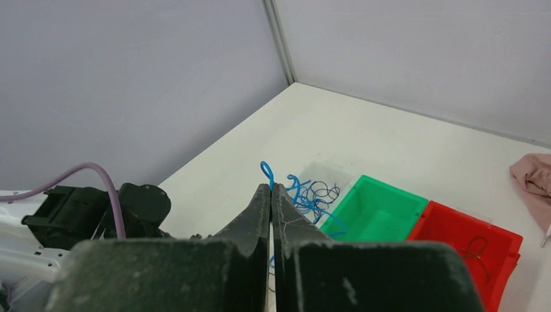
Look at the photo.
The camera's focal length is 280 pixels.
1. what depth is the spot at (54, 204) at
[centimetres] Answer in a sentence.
The estimated depth of the spot at (54, 204) from the camera is 36.6 cm.
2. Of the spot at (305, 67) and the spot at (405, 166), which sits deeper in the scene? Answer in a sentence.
Of the pair the spot at (305, 67) and the spot at (405, 166), the one farther out is the spot at (305, 67).
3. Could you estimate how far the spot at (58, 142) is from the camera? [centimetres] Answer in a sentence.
The camera is separated from the spot at (58, 142) by 66.1 cm.
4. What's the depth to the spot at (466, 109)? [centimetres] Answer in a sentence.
Relative to the camera, the spot at (466, 109) sits at a depth of 63.3 cm.
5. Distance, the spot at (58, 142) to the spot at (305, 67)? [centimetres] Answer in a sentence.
Measured in 3D, the distance from the spot at (58, 142) to the spot at (305, 67) is 73.3 cm.
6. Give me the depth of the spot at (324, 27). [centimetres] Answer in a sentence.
The distance between the lens and the spot at (324, 27) is 78.7 cm.
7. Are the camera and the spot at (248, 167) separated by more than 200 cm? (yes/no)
no
